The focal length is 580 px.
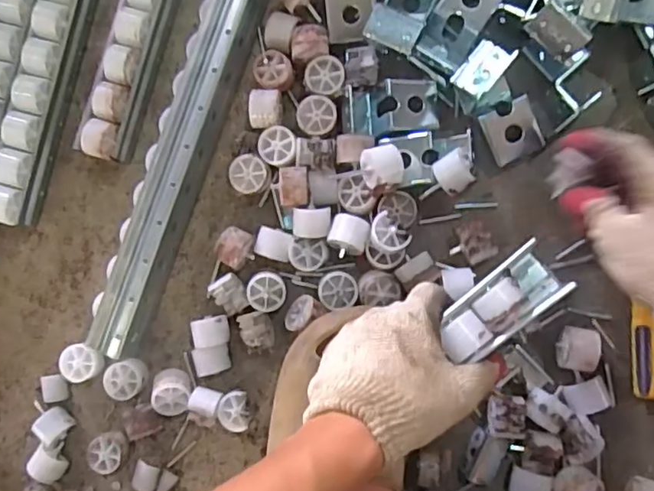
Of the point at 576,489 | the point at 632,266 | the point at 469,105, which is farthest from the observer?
the point at 469,105

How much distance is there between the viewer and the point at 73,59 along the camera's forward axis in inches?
21.88

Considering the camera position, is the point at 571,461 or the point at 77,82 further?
the point at 77,82

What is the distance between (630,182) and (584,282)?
131 mm

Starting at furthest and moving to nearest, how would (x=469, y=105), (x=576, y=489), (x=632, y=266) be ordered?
1. (x=469, y=105)
2. (x=576, y=489)
3. (x=632, y=266)

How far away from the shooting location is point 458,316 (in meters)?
0.420

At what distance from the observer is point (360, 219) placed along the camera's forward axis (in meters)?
0.511

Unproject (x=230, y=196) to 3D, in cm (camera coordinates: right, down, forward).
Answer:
(-9.3, -4.7, 55.4)

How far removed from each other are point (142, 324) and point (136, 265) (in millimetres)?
58

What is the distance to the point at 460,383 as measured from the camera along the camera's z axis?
0.388 m

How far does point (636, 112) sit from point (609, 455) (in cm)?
30.1

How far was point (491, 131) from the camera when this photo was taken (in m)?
0.502

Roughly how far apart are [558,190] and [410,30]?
0.604ft

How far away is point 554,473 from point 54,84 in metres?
0.570

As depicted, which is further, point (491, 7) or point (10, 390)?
point (10, 390)

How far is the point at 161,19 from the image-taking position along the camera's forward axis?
54.7cm

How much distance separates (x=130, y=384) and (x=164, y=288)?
0.094m

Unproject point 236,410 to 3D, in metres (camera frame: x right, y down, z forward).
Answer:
(-0.081, 0.148, 0.520)

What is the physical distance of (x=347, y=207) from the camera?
52.1 centimetres

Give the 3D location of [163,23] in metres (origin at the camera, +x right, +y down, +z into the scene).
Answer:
(-0.157, -0.212, 0.549)

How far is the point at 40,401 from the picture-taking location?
56.1 cm

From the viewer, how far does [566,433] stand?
49.0cm

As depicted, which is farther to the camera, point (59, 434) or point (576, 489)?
point (59, 434)
